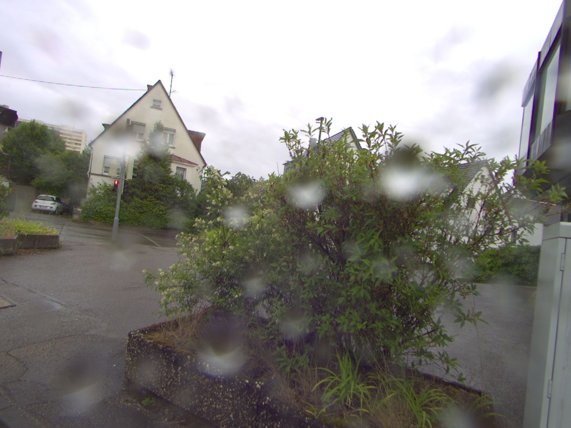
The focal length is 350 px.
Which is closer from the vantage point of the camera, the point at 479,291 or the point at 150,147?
the point at 479,291

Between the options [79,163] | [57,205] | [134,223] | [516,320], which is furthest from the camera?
[79,163]

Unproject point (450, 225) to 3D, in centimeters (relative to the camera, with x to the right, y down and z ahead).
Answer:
(106, 7, 233)

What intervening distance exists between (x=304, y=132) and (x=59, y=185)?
1239 inches

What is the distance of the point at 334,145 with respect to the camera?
9.75ft

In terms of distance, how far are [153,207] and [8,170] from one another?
21933 mm

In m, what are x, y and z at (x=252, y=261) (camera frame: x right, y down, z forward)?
(-0.31, 0.42, 3.25)

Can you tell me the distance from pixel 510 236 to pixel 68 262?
25.2 feet

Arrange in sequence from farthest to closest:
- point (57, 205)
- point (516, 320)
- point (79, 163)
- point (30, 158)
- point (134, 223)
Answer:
point (30, 158), point (79, 163), point (57, 205), point (134, 223), point (516, 320)

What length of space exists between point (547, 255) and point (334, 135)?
1464mm

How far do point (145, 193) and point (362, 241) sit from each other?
24329 millimetres

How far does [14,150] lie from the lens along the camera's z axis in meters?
34.4

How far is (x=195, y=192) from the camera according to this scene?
28.0 m

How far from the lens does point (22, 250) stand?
25.1 feet

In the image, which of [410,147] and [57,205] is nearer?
[410,147]

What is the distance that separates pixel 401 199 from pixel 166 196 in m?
24.6

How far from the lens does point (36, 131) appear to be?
117 ft

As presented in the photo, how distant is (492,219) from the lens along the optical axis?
2255 mm

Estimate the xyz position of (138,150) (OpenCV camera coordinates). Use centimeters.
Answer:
(-1127, -466, 2656)

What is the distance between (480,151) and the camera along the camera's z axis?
8.65ft

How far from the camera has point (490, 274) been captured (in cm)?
228

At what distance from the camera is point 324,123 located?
2391mm

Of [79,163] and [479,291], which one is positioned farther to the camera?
[79,163]
